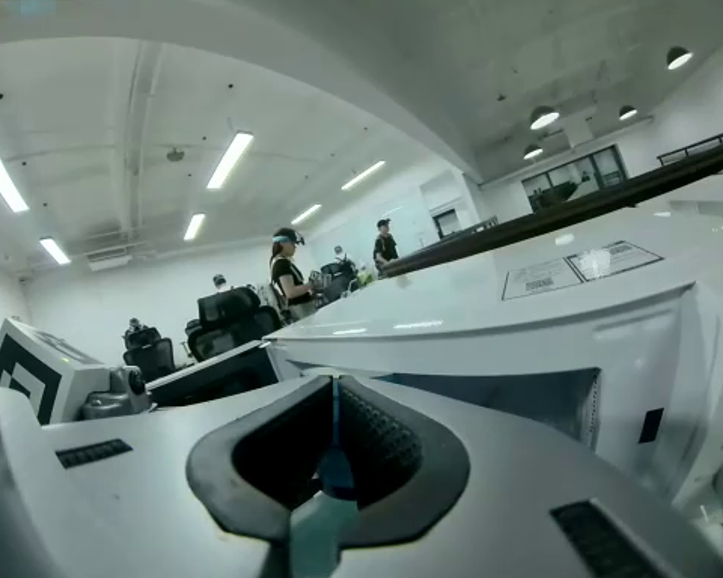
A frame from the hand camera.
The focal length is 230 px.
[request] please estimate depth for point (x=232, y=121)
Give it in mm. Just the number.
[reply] 2318
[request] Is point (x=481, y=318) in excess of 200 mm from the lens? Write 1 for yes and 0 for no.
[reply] 0
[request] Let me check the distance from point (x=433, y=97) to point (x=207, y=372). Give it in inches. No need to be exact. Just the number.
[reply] 158
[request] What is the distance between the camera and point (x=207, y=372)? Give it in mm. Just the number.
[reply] 211
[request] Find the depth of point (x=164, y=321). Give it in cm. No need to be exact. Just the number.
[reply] 375
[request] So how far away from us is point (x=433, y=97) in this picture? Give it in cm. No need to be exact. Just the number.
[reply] 264
